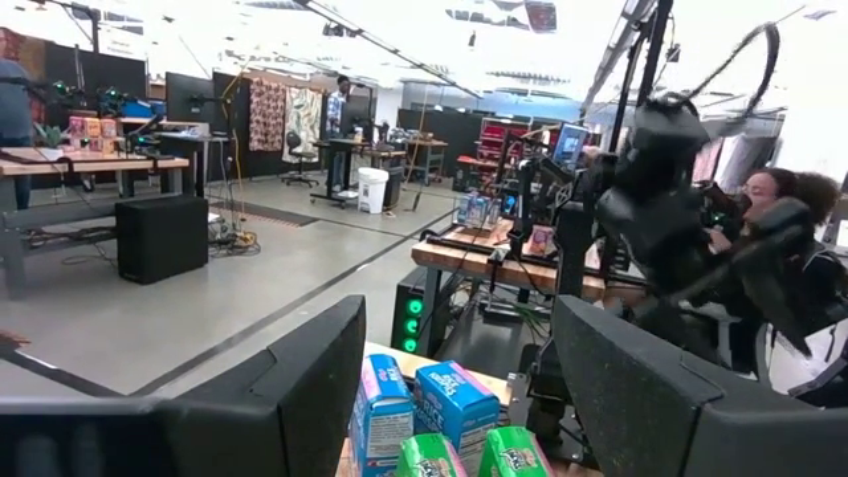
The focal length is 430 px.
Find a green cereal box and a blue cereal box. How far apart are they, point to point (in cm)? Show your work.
Green cereal box: at (428, 455), depth ≈ 28.0 cm
Blue cereal box: at (380, 419), depth ≈ 33.0 cm
Difference across the image ≈ 3.7 cm
Depth difference = 33.0 − 28.0 = 5.0 cm
Straight-line distance = √(difference across the image² + depth difference²) = √(3.7² + 5.0²) = 6.2 cm
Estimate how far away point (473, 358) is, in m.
2.347
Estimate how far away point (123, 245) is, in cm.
279.1
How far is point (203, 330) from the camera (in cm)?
242.9
